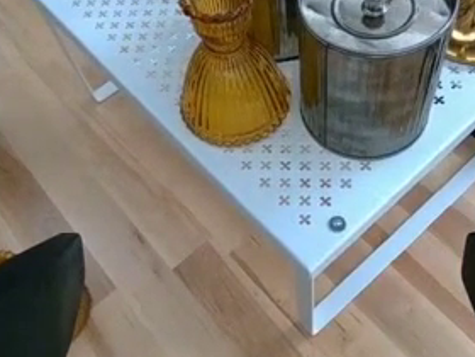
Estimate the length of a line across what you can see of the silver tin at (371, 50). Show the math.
Real size ~ 6.6 cm
Endpoints: (301, 50), (445, 50)
Size in the image = 445 - 301 = 144 px
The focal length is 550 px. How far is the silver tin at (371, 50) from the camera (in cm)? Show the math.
Depth = focal length * real size / size in the image = 550 * 6.6 / 144 = 25.2 cm
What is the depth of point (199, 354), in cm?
42.3
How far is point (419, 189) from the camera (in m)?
0.470
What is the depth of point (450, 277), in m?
0.428
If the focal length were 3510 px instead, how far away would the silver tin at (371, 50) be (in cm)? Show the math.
Depth = focal length * real size / size in the image = 3510 * 6.6 / 144 = 160.9 cm
